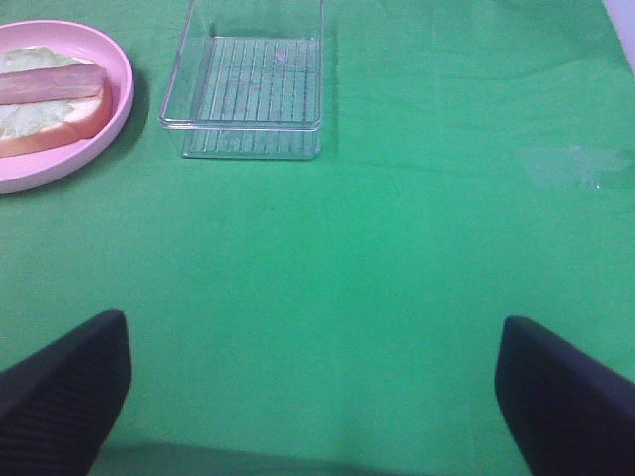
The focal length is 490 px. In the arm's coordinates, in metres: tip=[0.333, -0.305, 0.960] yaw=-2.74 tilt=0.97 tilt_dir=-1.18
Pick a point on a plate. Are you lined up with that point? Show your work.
Plate: at (27, 171)
Going straight down, the gripper lands at: (300, 475)
Offset right in the image ≈ -0.228 m
Offset up in the image ≈ 0.227 m
Image right, in the arm's axes = (cos(yaw), sin(yaw)) = (cos(-2.74), sin(-2.74)) = (-0.920, -0.391)
Image up, in the arm's axes = (-sin(yaw), cos(yaw)) = (0.391, -0.920)
Move = offset right · image right + offset up · image up = -0.228 · (-0.920, -0.391) + 0.227 · (0.391, -0.920) = (0.299, -0.120) m
Target = tip + move = (0.333, -0.305) + (0.299, -0.120) = (0.632, -0.425) m
Distance to move = √(0.299² + (-0.120)²) = 0.322 m
Lined up (within 0.02 m)? 0.322 ≥ 0.02, so no
